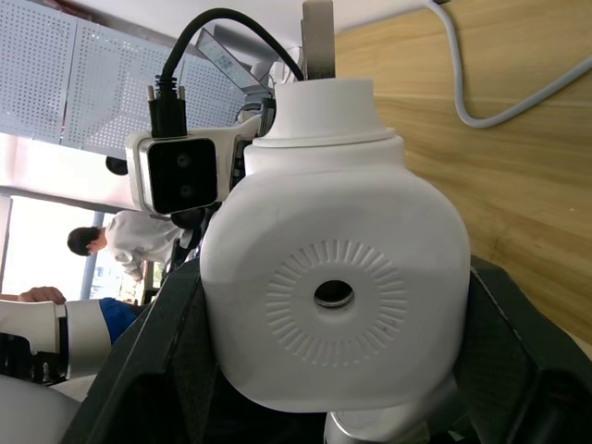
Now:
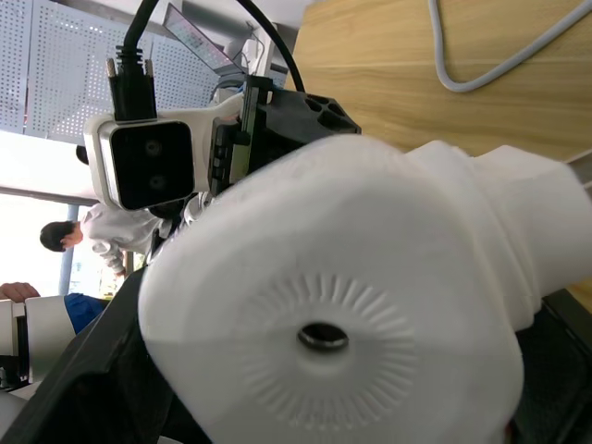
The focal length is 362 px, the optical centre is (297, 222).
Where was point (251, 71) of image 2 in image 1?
[276, 92]
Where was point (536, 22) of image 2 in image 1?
[551, 67]
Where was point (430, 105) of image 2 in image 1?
[449, 138]
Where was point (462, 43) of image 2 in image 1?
[480, 82]
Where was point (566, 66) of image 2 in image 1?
[579, 110]
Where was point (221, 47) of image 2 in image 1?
[248, 67]
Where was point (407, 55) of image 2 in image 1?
[428, 89]
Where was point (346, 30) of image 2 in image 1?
[370, 61]
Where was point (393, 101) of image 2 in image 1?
[414, 131]
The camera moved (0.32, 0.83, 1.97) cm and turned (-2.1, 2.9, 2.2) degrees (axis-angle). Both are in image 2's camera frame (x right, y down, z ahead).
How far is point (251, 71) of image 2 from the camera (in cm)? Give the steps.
Match in image 1: (276, 92)
Lens distortion: small
With the camera's turn undone = (276, 92) rotated by (2.1, -2.9, -2.2) degrees = (252, 77)
Parallax in y = 77 - 71 = 6 px, too small to triangulate
Depth by eye ≈ 87.3 cm
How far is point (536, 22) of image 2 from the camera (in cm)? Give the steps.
Match in image 1: (551, 67)
Lens distortion: too large to triangulate
Depth by eye ≈ 24.8 cm
